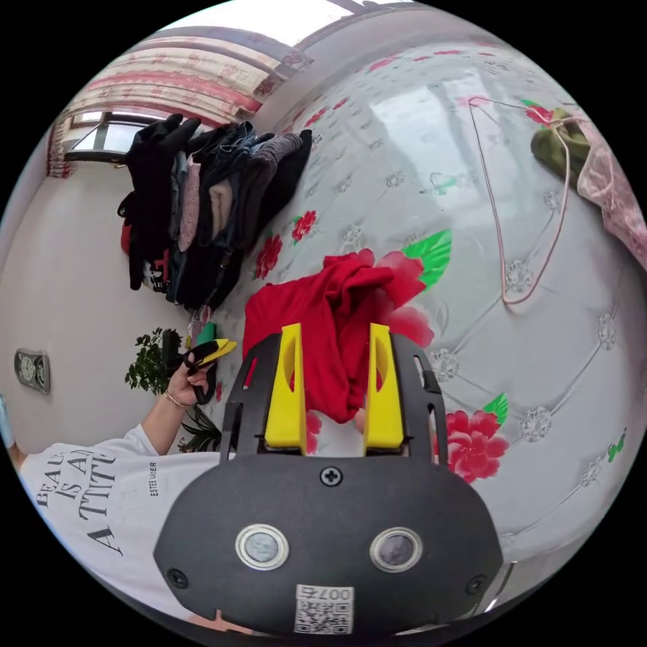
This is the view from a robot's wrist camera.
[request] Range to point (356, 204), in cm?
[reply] 28.1 centimeters.
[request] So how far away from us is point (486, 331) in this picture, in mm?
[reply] 135 millimeters.
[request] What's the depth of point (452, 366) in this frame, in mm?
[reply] 154 millimeters.
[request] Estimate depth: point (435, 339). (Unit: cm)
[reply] 17.1 centimeters.
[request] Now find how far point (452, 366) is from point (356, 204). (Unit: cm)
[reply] 28.8 centimeters.
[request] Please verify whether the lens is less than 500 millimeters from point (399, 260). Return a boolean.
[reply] True
